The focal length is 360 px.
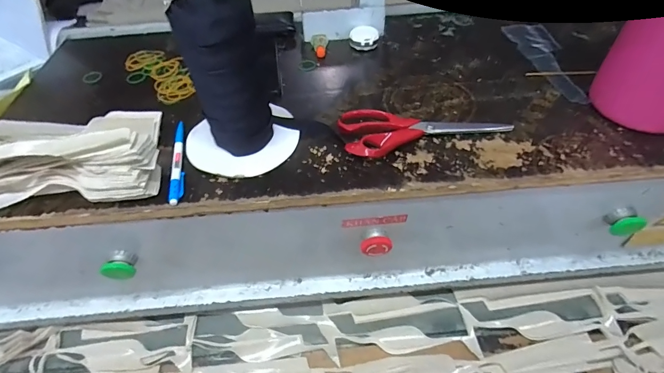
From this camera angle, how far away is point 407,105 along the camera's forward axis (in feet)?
1.60

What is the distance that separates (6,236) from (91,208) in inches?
18.62

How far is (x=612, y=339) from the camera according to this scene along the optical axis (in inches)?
21.32

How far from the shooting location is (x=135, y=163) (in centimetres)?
37.2

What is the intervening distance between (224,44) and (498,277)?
503 millimetres

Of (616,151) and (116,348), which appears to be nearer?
(616,151)

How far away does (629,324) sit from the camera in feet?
1.83

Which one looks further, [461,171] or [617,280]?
[617,280]

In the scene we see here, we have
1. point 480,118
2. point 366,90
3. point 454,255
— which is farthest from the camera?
point 454,255

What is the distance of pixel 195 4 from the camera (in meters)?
0.32

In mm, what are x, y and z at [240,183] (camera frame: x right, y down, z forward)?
(-103, -3, 409)

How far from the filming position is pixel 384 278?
560 mm

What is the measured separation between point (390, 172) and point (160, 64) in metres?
0.42

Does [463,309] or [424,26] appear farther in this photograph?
[424,26]

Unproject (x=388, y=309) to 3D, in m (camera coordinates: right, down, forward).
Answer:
(0.091, 0.200, 0.589)

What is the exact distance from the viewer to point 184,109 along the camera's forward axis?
20.77 inches

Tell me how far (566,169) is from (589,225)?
0.527 feet

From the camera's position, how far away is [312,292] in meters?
0.55

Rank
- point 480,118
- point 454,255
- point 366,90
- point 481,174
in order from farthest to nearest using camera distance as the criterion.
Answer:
point 454,255 → point 366,90 → point 480,118 → point 481,174

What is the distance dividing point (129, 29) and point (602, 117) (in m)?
0.78

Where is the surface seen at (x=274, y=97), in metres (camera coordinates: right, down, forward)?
(-0.080, -0.125, 0.508)

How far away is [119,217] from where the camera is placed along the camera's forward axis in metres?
0.39

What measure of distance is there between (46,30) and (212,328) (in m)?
0.61
